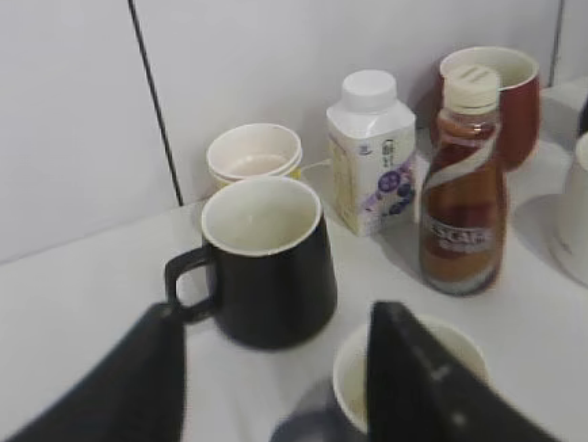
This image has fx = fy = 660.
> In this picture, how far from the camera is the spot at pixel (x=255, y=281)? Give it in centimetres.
42.0 centimetres
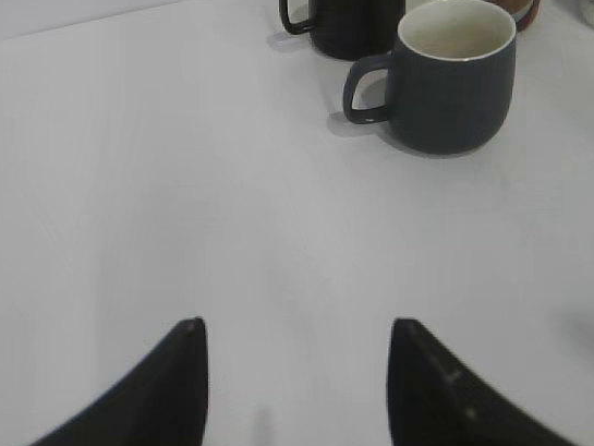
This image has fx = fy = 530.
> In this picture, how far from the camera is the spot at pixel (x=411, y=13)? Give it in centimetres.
38.7 centimetres
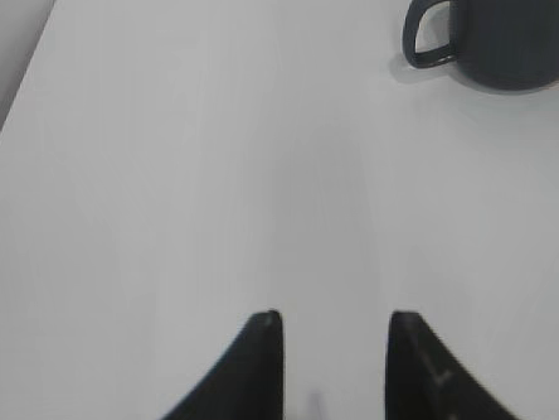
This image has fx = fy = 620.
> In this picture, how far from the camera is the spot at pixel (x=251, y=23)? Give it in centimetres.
51.3 centimetres
